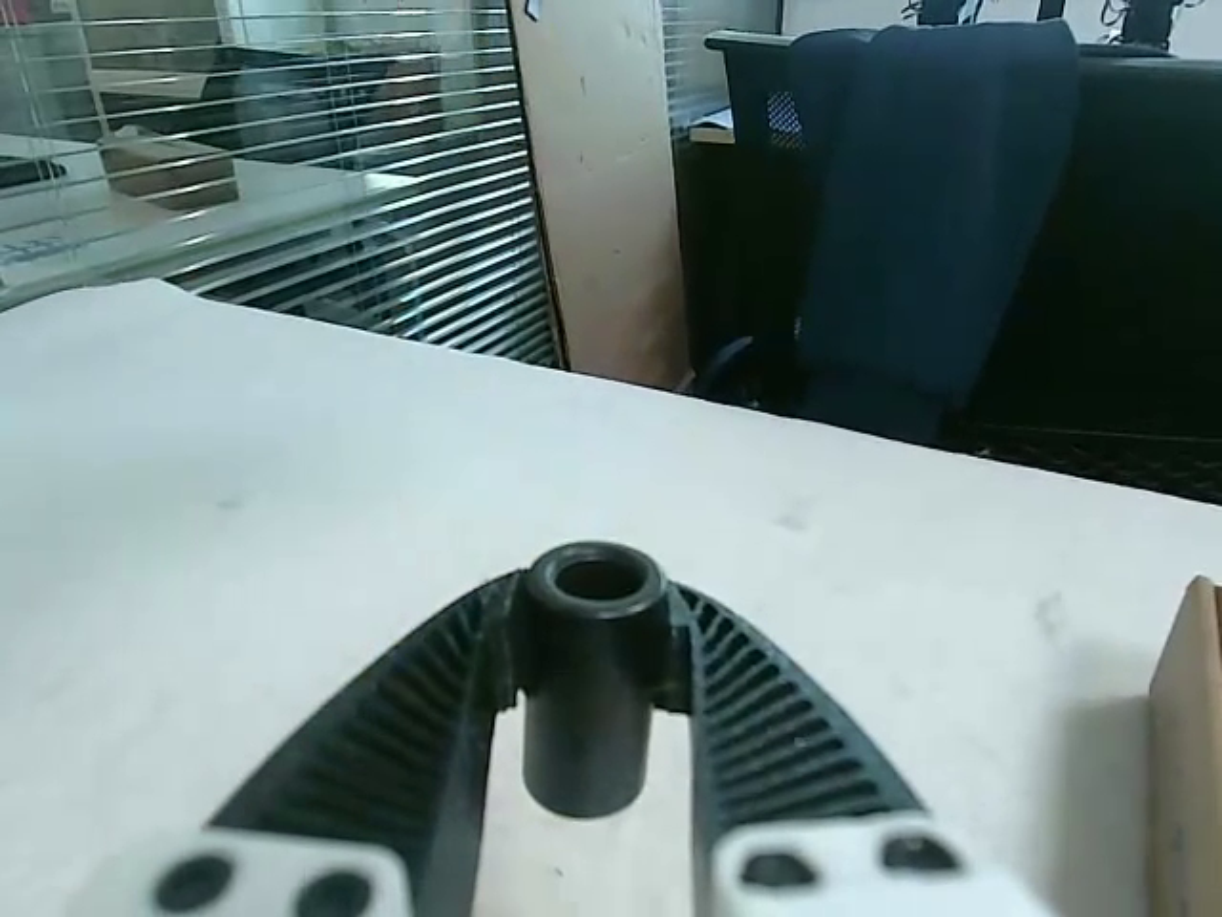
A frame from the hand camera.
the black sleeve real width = 0.9 inches
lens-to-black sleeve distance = 4.9 inches
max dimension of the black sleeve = 1.7 inches
